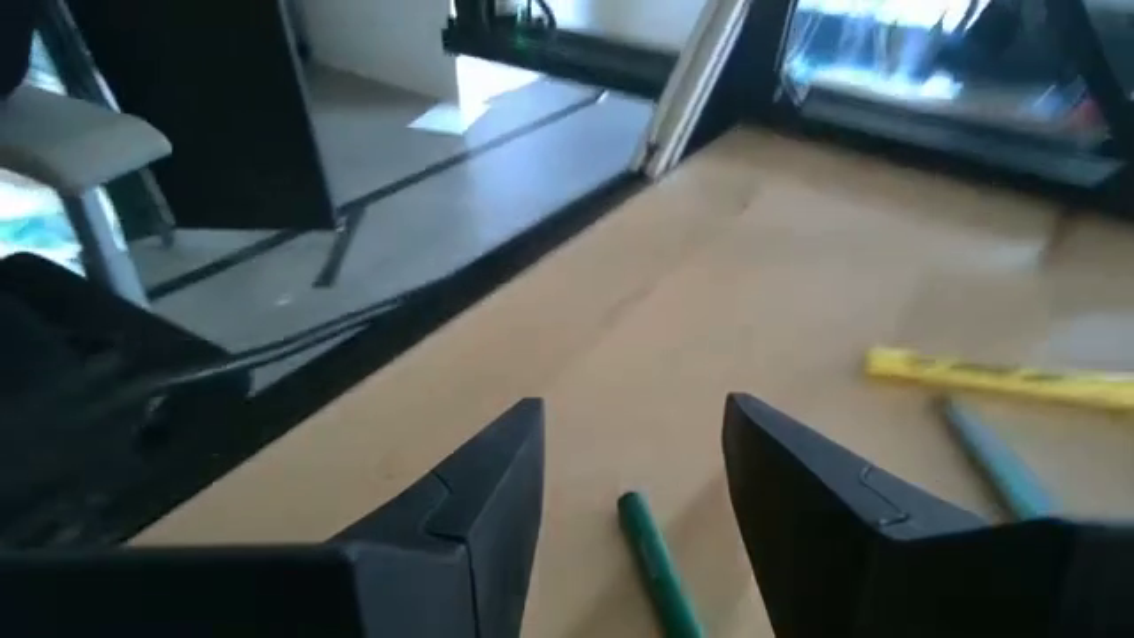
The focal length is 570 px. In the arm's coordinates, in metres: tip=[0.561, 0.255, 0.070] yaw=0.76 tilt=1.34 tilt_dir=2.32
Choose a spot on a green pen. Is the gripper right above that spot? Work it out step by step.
Green pen: at (660, 566)
Going straight down, the gripper lands at: (608, 582)
Offset right in the image ≈ 0.013 m
Offset up in the image ≈ 0.003 m
Image right, in the arm's axes = (cos(yaw), sin(yaw)) = (cos(0.76), sin(0.76)) = (0.725, 0.689)
Image up, in the arm's axes = (-sin(yaw), cos(yaw)) = (-0.689, 0.725)
Move = offset right * image right + offset up * image up = 0.013 * (0.725, 0.689) + 0.003 * (-0.689, 0.725) = (0.007, 0.011) m
New position = tip + move = (0.561, 0.255) + (0.007, 0.011) = (0.568, 0.266) m
Distance to move = sqrt(0.007^2 + 0.011^2) = 0.013 m
Lined up (within 0.02 m)? 0.013 < 0.02, so yes
